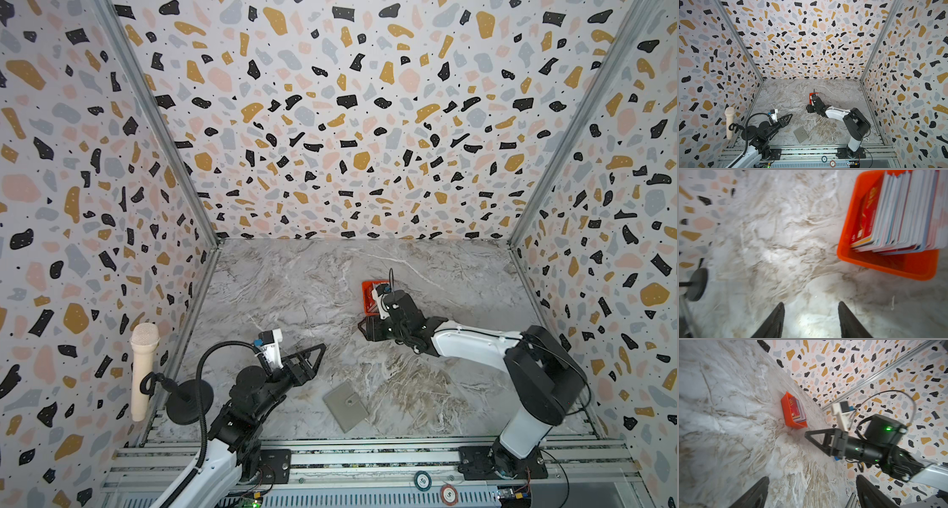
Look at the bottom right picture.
To reach the credit cards at column 797, row 409, the hand has to go left.
Relative to the gripper, the small orange tray at column 786, row 415 is on the left.
To be level with the small orange tray at column 786, row 415, the gripper must still advance ten inches.
